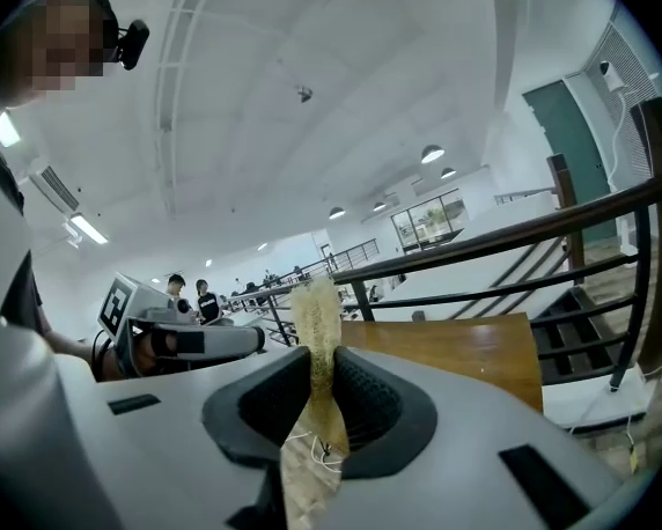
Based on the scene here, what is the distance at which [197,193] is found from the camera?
3252 millimetres

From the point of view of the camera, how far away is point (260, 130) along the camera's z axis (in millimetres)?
2514

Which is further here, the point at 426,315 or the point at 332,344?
the point at 426,315

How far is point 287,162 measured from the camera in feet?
12.11

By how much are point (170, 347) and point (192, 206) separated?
4.99 metres

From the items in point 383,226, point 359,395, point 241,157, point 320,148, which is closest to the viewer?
point 359,395

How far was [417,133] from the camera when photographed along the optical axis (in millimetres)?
3715

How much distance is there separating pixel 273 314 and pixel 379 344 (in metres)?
1.67

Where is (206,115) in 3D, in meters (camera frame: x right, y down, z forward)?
(-1.801, -2.212, 1.715)

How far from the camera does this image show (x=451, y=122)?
3.33 meters

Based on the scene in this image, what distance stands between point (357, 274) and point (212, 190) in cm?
420.3

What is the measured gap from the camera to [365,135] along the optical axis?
353.7 cm

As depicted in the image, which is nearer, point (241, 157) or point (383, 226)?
point (241, 157)

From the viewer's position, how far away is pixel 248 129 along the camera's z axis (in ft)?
7.77

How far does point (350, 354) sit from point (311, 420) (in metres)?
0.07

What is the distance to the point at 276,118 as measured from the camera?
7.859 feet

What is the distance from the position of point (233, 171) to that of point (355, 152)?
3060 mm

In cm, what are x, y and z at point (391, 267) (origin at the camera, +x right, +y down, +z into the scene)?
(29.6, 1.5, 83.2)

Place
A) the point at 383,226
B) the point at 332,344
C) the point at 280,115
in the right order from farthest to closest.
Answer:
the point at 383,226, the point at 280,115, the point at 332,344

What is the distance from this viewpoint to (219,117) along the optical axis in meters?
1.88

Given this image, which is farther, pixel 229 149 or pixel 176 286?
pixel 229 149

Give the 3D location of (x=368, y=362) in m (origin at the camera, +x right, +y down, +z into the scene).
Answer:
(0.019, 0.050, 0.082)

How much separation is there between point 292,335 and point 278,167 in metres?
3.69
